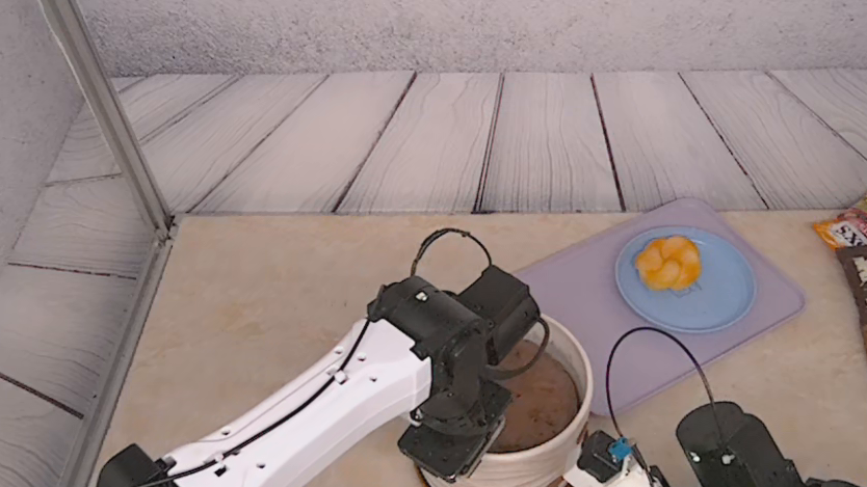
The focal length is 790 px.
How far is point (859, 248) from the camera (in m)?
1.148
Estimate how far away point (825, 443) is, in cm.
98.8
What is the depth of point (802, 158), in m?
1.195
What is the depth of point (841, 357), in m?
1.059
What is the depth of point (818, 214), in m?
1.238
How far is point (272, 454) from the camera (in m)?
0.479
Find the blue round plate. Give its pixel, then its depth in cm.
(723, 295), 112.6 cm
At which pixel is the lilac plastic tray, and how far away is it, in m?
(771, 298), 1.119 m
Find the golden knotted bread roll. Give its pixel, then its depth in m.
(668, 264), 1.123 m
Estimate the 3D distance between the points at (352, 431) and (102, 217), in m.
0.765
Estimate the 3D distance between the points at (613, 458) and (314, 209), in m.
0.764
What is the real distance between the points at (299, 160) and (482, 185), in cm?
28.2
